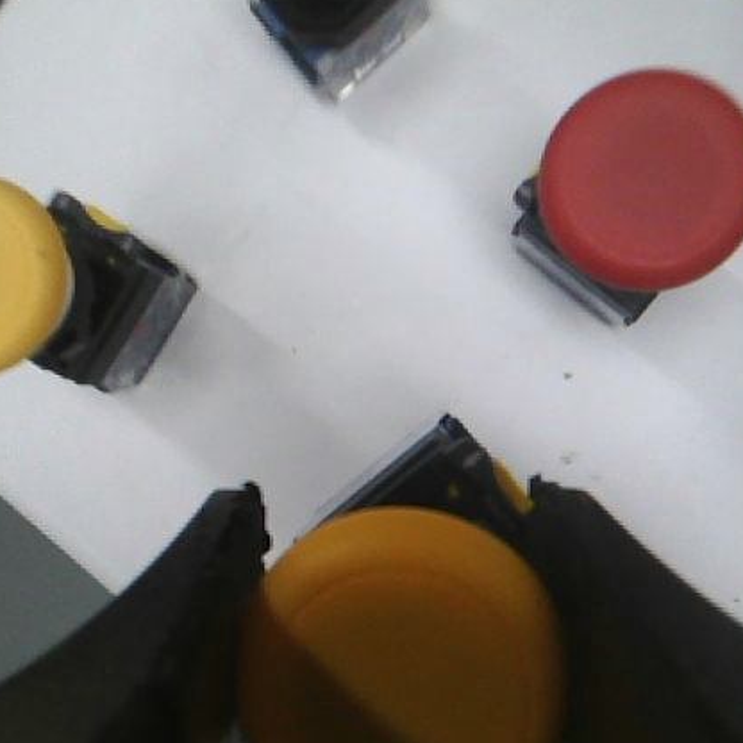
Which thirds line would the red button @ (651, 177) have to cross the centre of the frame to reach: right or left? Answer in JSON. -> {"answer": "left"}
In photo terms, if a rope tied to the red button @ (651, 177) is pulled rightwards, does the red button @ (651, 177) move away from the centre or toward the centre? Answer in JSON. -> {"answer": "away from the centre"}
